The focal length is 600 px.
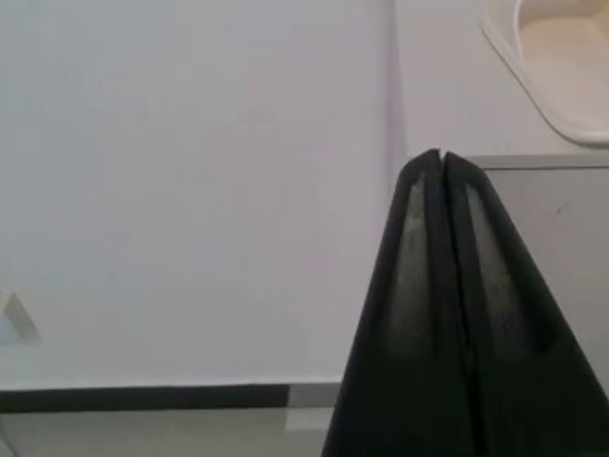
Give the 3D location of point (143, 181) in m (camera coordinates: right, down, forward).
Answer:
(-0.167, -0.050, 0.660)

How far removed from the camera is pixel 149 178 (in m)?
0.658

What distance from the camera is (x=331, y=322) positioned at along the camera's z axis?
31.93 inches

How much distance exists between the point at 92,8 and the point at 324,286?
0.399 m

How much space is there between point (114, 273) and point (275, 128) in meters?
0.294

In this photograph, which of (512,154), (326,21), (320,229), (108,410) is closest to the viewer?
(512,154)

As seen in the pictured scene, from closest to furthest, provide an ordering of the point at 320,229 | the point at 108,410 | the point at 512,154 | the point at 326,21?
the point at 512,154 → the point at 326,21 → the point at 320,229 → the point at 108,410

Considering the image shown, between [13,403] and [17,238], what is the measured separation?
1.145ft

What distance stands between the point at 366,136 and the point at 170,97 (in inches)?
7.51

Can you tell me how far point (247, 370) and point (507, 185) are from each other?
0.655 m

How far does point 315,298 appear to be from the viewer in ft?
2.544

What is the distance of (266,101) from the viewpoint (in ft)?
1.916

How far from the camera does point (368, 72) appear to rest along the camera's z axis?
55.2 centimetres

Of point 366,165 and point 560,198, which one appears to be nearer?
point 560,198

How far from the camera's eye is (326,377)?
89.7cm

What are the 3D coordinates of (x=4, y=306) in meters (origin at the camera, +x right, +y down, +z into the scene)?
(-0.358, 0.092, 0.789)

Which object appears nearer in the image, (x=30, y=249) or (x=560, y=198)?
(x=560, y=198)

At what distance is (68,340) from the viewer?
0.858 metres

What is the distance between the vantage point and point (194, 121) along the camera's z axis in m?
0.605

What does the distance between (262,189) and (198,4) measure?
8.06 inches

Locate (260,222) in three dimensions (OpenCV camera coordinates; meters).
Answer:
(-0.048, -0.008, 0.688)

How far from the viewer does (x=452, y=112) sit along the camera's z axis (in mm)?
324

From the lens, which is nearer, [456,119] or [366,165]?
[456,119]
